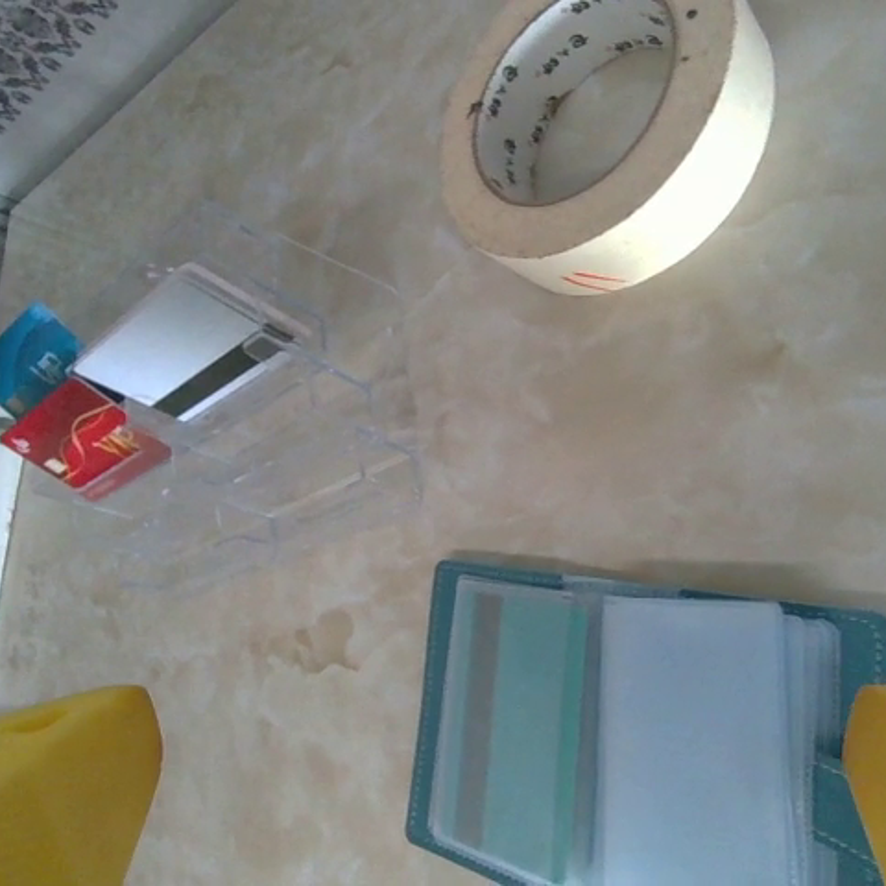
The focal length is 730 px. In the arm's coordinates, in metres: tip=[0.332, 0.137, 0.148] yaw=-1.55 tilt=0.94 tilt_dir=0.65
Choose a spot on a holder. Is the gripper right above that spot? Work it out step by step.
Holder: pixel (648, 739)
Where the gripper would land: (802, 684)
Gap right in the image ≈ -0.045 m
Gap up in the image ≈ -0.016 m
Image right, in the arm's axes = (cos(yaw), sin(yaw)) = (cos(-1.55), sin(-1.55)) = (0.021, -1.000)
Image up, in the arm's axes = (-sin(yaw), cos(yaw)) = (1.000, 0.021)
Move = gap right × image right + gap up × image up = -0.045 × (0.021, -1.000) + (-0.016) × (1.000, 0.021) = (-0.017, 0.045) m
Goal = tip + move = (0.332, 0.137) + (-0.017, 0.045) = (0.315, 0.182) m
Distance to move = √((-0.017)² + 0.045²) = 0.048 m
Lined up (within 0.02 m)? 0.048 ≥ 0.02, so no
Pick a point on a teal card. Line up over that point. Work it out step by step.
Teal card: pixel (530, 730)
Where the gripper would land: (802, 684)
Gap right in the image ≈ -0.089 m
Gap up in the image ≈ -0.016 m
Image right, in the arm's axes = (cos(yaw), sin(yaw)) = (cos(-1.55), sin(-1.55)) = (0.021, -1.000)
Image up, in the arm's axes = (-sin(yaw), cos(yaw)) = (1.000, 0.021)
Move = gap right × image right + gap up × image up = -0.089 × (0.021, -1.000) + (-0.016) × (1.000, 0.021) = (-0.018, 0.089) m
Goal = tip + move = (0.332, 0.137) + (-0.018, 0.089) = (0.314, 0.226) m
Distance to move = √((-0.018)² + 0.089²) = 0.091 m
Already lined up (within 0.02 m)? 0.091 ≥ 0.02, so no
